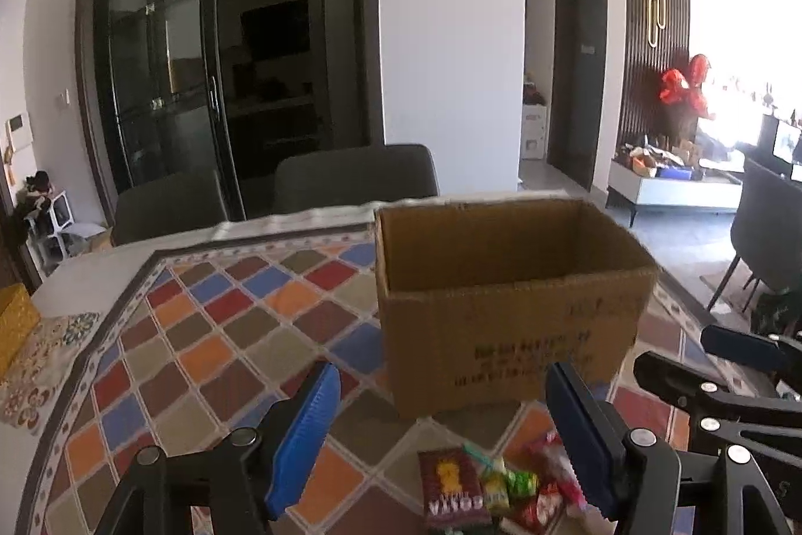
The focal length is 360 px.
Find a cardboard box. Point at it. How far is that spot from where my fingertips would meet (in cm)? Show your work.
Where the fingertips would meet: at (441, 367), depth ≈ 13.1 cm
Cardboard box: at (490, 294), depth ≈ 23.7 cm
Forward = object depth - fingertip depth = 23.7 - 13.1 = 10.6 cm
Right of the fingertips ≈ 3.2 cm
Down from the fingertips ≈ -2.1 cm
Distance = √(forward² + right² + down²) = √(10.6² + 3.2² + (-2.1)²) = 11.3 cm
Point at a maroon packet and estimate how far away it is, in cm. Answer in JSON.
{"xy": [454, 502], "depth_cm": 21.4}
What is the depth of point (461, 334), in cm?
25.6
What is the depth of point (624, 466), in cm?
6.7
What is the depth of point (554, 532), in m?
0.22
